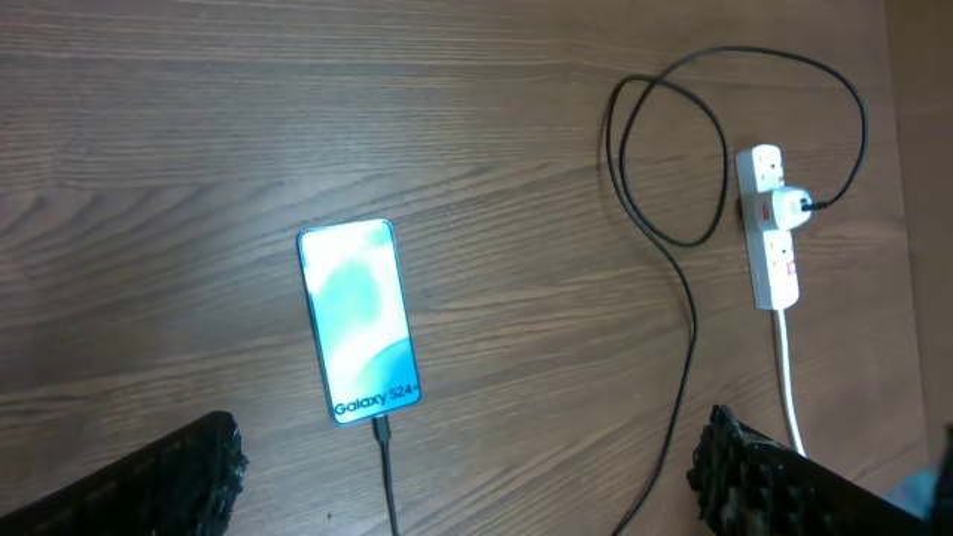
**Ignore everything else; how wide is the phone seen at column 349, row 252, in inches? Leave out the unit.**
2.9

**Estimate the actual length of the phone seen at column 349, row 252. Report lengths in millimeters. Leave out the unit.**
157

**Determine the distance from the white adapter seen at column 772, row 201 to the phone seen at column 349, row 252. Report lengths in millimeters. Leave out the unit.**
490

